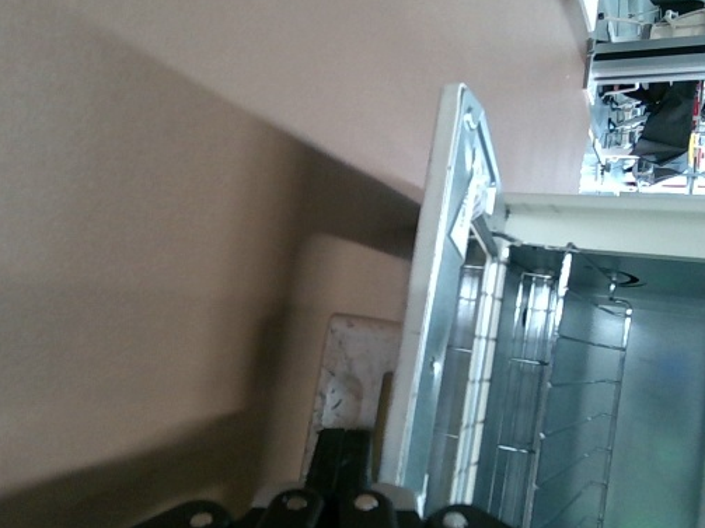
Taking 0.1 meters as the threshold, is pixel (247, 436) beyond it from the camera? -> Yes
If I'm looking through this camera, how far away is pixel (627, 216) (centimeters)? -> Its depth is about 26.6 centimeters.
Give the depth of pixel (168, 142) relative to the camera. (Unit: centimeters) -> Close to 16.5 centimeters.
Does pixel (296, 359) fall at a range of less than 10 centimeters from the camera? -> No
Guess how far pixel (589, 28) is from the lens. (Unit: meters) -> Close to 0.663 meters.
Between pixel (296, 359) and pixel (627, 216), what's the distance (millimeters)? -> I'd say 180 millimeters.
